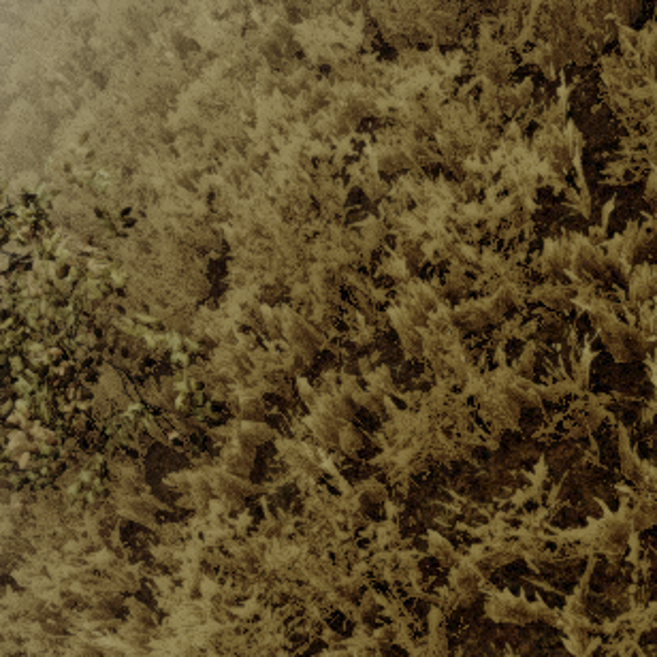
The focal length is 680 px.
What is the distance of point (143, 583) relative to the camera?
3.88 m

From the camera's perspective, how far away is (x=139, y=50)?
21.8 feet

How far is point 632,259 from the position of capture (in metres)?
3.41

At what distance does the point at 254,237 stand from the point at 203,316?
67 centimetres

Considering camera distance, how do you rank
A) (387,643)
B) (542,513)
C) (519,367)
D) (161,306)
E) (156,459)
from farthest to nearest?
(161,306)
(156,459)
(519,367)
(387,643)
(542,513)

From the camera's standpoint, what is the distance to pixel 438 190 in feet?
13.4

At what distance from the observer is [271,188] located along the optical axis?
14.0ft

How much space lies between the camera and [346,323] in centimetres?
394

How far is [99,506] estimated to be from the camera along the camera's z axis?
13.3ft

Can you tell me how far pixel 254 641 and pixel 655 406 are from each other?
2.11m

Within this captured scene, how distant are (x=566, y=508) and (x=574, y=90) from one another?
2.42 metres

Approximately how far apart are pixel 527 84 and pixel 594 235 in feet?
4.21

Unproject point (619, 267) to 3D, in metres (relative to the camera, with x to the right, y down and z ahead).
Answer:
(1.25, -0.23, 3.40)

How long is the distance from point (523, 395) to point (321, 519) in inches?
42.9

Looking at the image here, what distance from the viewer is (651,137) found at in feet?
11.6

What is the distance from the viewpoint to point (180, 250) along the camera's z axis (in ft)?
16.2

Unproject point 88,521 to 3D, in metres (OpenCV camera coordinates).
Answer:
(-1.41, 1.13, 3.72)

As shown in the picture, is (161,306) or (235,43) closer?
(161,306)

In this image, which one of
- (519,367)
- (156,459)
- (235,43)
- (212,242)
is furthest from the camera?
(235,43)

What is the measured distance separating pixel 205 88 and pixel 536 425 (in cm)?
363

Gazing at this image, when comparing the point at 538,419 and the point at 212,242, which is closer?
the point at 538,419

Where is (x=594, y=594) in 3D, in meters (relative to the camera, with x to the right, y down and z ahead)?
(1.05, 1.09, 2.87)

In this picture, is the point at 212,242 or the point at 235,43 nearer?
the point at 212,242
